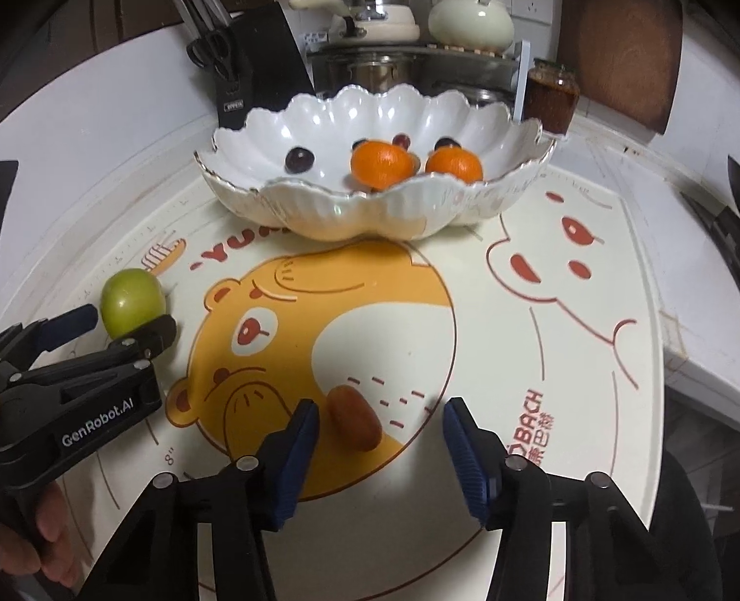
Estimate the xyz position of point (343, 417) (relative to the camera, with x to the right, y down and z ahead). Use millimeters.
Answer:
(-11, 46, 113)

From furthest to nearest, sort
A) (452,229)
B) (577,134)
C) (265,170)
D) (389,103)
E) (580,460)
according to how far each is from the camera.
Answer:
(577,134)
(389,103)
(265,170)
(452,229)
(580,460)

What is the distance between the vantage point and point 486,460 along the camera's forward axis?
7.1 cm

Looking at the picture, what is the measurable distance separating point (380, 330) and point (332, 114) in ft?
0.917

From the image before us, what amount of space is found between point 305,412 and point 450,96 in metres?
0.351

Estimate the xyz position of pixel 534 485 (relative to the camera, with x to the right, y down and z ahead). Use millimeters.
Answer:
(42, 46, 57)

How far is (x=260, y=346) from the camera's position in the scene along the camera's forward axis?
0.154 m

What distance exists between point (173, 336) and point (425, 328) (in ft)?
0.470

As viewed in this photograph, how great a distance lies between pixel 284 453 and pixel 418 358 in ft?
0.278

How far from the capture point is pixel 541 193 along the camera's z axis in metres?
0.257

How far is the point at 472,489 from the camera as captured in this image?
0.069 metres

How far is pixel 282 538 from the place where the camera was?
0.297ft

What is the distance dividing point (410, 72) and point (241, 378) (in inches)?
22.49

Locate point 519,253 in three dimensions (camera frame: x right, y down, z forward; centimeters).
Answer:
(10.5, -3.5, 19.4)

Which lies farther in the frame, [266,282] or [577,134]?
[577,134]

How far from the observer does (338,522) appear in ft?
0.314

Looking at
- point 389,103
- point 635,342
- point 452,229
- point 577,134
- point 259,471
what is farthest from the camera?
point 577,134

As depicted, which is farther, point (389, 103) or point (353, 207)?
point (389, 103)

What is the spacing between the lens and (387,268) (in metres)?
0.187

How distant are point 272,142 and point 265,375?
248mm

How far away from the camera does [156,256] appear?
222 millimetres

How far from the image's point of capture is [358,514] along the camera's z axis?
0.321 feet

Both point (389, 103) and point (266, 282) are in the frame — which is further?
point (389, 103)
